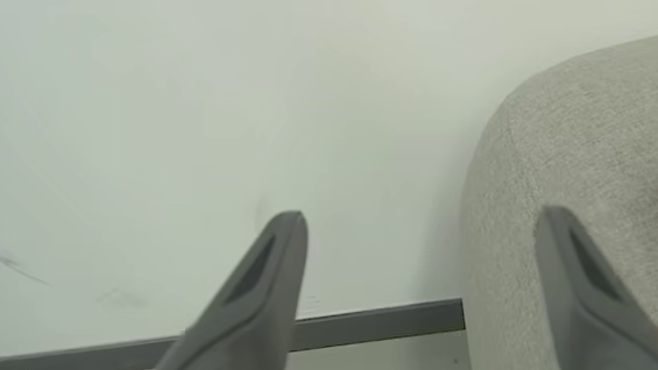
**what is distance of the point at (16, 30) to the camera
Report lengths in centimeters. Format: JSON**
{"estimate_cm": 42.6}

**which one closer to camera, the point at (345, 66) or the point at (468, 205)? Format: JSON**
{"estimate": "point at (468, 205)"}

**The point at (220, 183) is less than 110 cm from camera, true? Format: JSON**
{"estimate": true}

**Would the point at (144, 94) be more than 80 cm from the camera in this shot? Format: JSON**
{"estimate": false}

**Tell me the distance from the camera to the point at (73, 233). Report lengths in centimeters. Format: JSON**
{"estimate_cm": 54.4}

